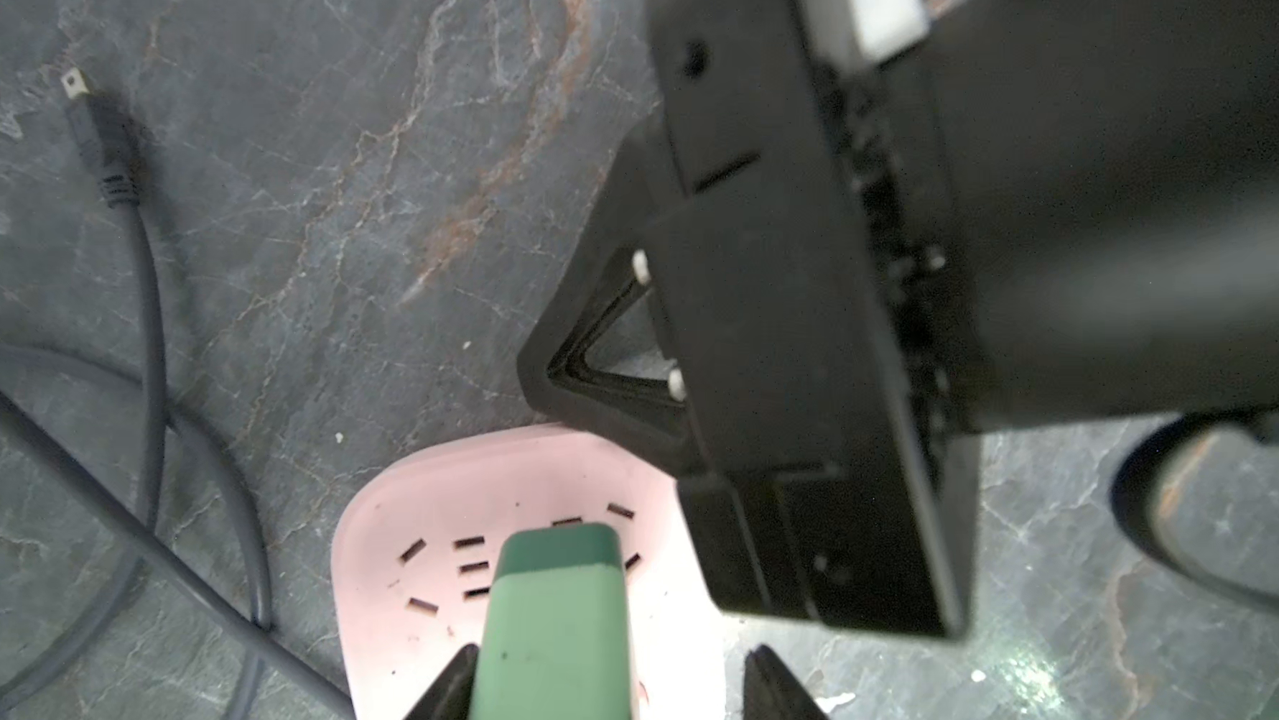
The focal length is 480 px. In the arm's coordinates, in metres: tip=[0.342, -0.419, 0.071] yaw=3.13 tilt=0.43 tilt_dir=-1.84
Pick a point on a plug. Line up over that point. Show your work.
Plug: pixel (98, 123)
Spot straight below the gripper: (618, 661)
Gap right in the picture ≈ -0.132 m
Gap up in the picture ≈ 0.114 m
Picture right, in the arm's axes = (cos(yaw), sin(yaw)) = (cos(3.13), sin(3.13)) = (-1.000, 0.012)
Picture up, in the arm's axes = (-sin(yaw), cos(yaw)) = (-0.012, -1.000)
Move = gap right × picture right + gap up × picture up = -0.132 × (-1.000, 0.012) + 0.114 × (-0.012, -1.000) = (0.131, -0.116) m
New position = tip + move = (0.342, -0.419) + (0.131, -0.116) = (0.473, -0.535) m
Distance to move = √(0.131² + (-0.116)²) = 0.175 m
Lined up before the move (within 0.02 m)? 0.175 ≥ 0.02, so no
